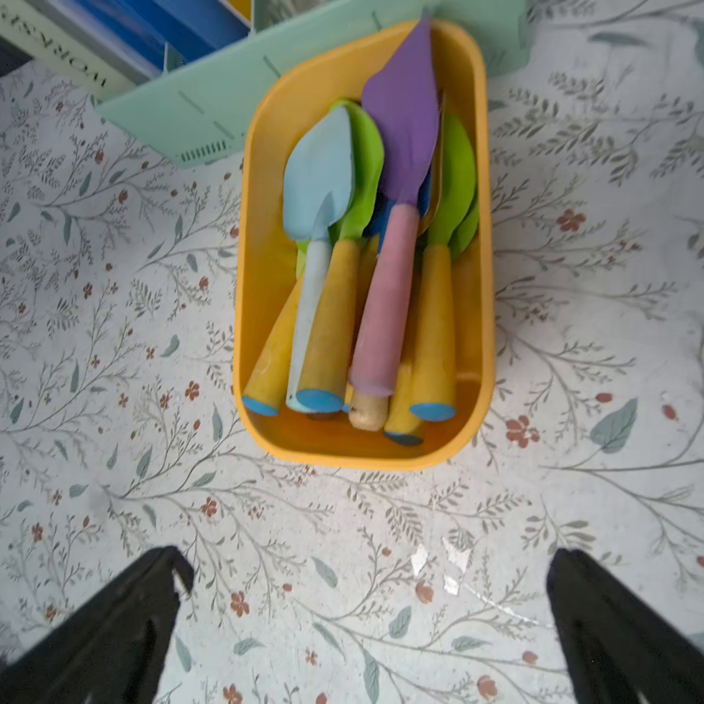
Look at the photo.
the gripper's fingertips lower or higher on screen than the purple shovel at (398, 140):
lower
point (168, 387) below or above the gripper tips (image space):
above
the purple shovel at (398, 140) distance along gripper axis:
22.1 centimetres
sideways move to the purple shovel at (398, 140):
right 1.7 centimetres
